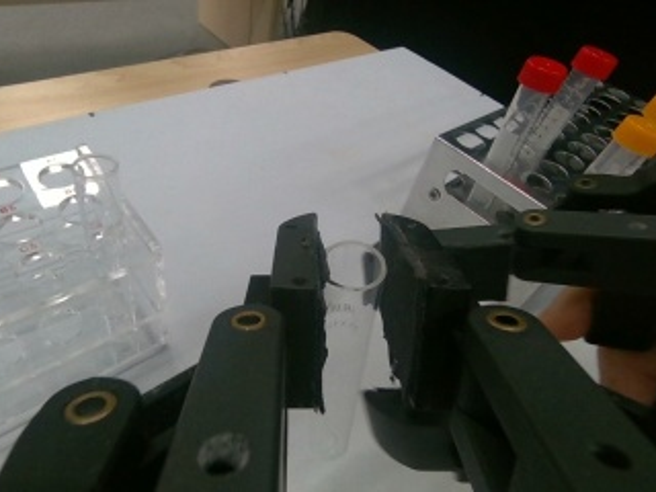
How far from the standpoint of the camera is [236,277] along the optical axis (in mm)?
263

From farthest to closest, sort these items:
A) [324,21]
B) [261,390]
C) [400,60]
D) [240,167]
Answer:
[324,21]
[400,60]
[240,167]
[261,390]

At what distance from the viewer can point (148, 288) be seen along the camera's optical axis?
0.18 metres

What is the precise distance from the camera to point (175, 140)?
341mm

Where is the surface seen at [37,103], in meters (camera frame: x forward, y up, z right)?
(0.370, 0.124, -0.252)

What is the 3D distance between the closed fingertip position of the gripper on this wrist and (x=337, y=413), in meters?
0.06

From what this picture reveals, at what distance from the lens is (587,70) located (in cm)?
26.3

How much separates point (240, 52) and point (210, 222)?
1.022 ft

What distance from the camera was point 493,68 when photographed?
40.58 inches

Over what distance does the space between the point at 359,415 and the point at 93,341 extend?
130mm

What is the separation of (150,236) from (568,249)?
0.15 meters

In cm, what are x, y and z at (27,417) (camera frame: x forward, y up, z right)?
(18.6, -7.5, -13.1)

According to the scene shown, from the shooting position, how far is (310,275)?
8.5 cm

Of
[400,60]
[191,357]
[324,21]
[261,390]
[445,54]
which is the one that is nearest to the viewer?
[261,390]

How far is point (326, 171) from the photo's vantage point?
356 millimetres

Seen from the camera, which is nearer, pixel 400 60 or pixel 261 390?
pixel 261 390

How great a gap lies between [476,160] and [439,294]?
21.5 cm

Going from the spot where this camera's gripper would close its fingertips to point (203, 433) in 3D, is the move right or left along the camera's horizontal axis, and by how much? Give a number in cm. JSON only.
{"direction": "left", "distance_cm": 1.8}

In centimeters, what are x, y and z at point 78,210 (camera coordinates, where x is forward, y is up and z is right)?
(18.0, 1.5, -10.4)

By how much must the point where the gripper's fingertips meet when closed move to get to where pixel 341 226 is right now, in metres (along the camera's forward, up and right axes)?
(0.204, 0.016, 0.005)

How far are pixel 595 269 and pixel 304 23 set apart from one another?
5.170 feet

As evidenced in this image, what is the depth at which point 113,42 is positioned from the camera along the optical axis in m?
1.85

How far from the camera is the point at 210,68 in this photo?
1.561 feet

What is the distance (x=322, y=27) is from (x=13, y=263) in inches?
57.86

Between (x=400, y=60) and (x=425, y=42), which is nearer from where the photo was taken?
(x=400, y=60)

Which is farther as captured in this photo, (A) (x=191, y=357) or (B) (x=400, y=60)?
(B) (x=400, y=60)

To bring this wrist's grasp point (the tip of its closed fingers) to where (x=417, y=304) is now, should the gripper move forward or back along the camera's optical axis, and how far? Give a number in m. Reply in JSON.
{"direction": "back", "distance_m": 0.031}
